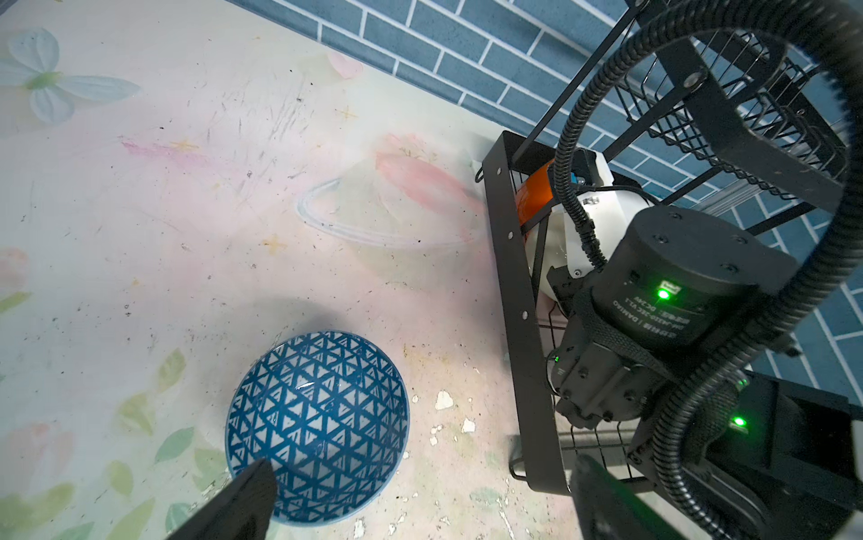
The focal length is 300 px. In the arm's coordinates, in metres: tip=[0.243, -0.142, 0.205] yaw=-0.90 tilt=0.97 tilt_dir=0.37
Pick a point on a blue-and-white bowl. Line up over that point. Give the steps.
Blue-and-white bowl: pixel (318, 420)
Where the gripper would land: (336, 450)
Gap right in the picture: about -0.016 m
Gap up in the picture: about 0.020 m
Picture right, in the arm's axes = (cos(yaw), sin(yaw)) = (cos(-0.90), sin(-0.90)) = (0.622, -0.783)
Picture up, in the arm's axes = (-sin(yaw), cos(yaw)) = (0.783, 0.622)
Move = gap right * picture right + gap up * picture up = -0.016 * (0.622, -0.783) + 0.020 * (0.783, 0.622) = (0.006, 0.025) m
New position = tip + move = (0.243, -0.142) + (0.006, 0.025) = (0.249, -0.117) m
Length of the move = sqrt(0.006^2 + 0.025^2) = 0.026 m
Lined up to begin with (within 0.02 m)? 0.026 >= 0.02, so no
